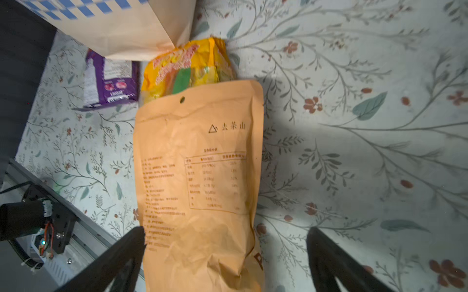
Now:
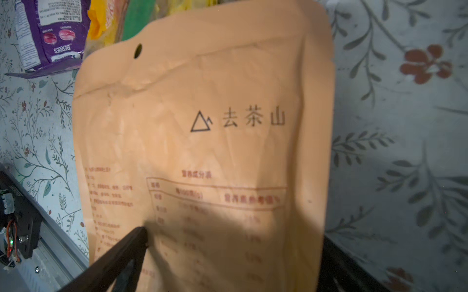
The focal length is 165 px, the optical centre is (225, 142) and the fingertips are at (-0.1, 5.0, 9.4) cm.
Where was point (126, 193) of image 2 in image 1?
[170, 168]
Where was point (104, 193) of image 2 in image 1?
[157, 171]
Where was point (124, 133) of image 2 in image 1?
[173, 137]
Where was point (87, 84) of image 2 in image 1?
[149, 114]
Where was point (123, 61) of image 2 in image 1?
[174, 104]
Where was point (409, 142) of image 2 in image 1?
[309, 140]
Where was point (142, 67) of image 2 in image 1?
[185, 106]
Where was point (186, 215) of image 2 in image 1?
[205, 170]
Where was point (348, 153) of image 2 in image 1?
[285, 147]
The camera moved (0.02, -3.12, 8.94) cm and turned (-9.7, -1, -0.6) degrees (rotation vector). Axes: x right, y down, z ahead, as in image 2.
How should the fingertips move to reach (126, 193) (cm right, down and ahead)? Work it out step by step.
Same point in image 1: (170, 168)
Lens distortion: small
With the camera's turn undone = (170, 168) rotated by (9.7, 1, 0.6) degrees = (174, 139)
Disparity in y = 139 − 193 = -54 px
Pixels from centre = 139 − 142 = -3 px
Depth = (focal length × move down − pixels from centre × move ahead) ÷ disparity = (165 × (-3.12) − (-3) × 8.94) ÷ (-54) = (-514.8 − (-26.82)) ÷ (-54) = -487.98 ÷ (-54) = 9.0 cm
Right of the camera ≈ -5.4 cm
Down from the camera ≈ 2.6 cm
Offset = (right, down, depth) − fingertips = (-5.4, 2.6, 9.0) − (-0.1, 5.0, 9.4) = (-5.3, -2.4, -0.4) cm
Would closing now pinch that exact spot? no
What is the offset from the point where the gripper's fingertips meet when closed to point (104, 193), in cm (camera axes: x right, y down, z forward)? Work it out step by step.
Same point in image 1: (157, 171)
Lens distortion: small
With the camera's turn undone = (157, 171) rotated by (9.7, 1, 0.6) degrees = (161, 142)
Disparity in x = 161 − 104 = 57 px
Pixels from centre = 161 − 225 = -64 px
Depth = (focal length × move right − pixels from centre × move ahead) ÷ disparity = (165 × 0.02 − (-64) × 8.94) ÷ 57 = (3.3 − (-572.16)) ÷ 57 = 575.46 ÷ 57 = 10.1 cm
Right of the camera ≈ -7.4 cm
Down from the camera ≈ 2.9 cm
Offset = (right, down, depth) − fingertips = (-7.4, 2.9, 10.1) − (-0.1, 5.0, 9.4) = (-7.3, -2.1, 0.7) cm
Would closing now pinch that exact spot? no
